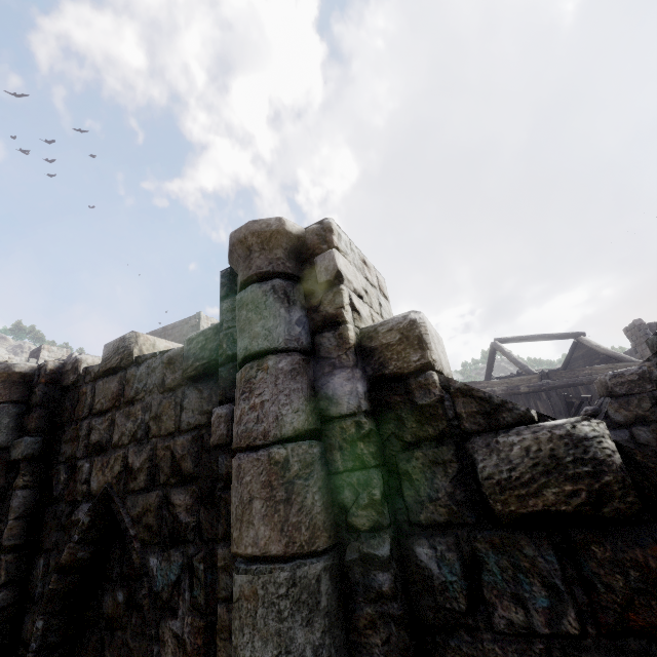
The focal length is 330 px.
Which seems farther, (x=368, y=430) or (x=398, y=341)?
(x=398, y=341)

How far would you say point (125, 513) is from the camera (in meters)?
3.26

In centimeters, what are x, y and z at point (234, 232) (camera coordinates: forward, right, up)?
(278, -80, 81)

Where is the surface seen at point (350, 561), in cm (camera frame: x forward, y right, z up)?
(189, 13, -133)

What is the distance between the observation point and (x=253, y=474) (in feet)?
6.62

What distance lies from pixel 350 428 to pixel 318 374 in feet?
1.49

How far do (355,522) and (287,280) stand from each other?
68.7 inches

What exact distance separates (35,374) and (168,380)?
274 centimetres

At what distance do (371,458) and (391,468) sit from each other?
0.23 metres

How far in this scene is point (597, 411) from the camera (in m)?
5.70

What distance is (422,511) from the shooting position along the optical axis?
200cm

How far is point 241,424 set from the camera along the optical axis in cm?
218

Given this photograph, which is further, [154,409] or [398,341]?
[154,409]

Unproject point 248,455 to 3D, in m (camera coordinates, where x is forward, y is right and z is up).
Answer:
(2.08, -0.50, -0.80)

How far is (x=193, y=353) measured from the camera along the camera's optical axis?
3.35 metres

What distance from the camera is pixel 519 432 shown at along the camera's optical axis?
1.85m

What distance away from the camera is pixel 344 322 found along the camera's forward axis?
2400 millimetres

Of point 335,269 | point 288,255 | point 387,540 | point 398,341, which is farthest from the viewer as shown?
point 288,255

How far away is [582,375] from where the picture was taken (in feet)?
50.4

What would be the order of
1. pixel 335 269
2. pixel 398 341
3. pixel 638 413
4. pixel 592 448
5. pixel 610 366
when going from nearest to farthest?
pixel 592 448
pixel 398 341
pixel 335 269
pixel 638 413
pixel 610 366

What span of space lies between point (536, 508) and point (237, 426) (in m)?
1.81

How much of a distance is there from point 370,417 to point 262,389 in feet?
2.45
